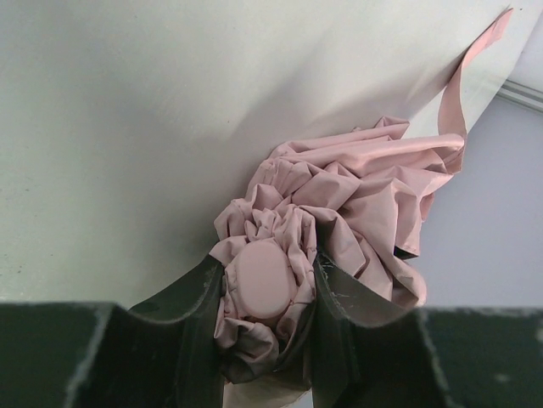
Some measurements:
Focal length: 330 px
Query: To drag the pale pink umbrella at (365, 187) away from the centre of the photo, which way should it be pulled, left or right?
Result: right
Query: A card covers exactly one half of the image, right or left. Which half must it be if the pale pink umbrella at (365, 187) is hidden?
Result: right
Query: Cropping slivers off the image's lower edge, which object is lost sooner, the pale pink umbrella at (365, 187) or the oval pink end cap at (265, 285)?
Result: the oval pink end cap
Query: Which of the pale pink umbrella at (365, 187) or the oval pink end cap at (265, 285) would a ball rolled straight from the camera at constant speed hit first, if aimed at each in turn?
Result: the oval pink end cap
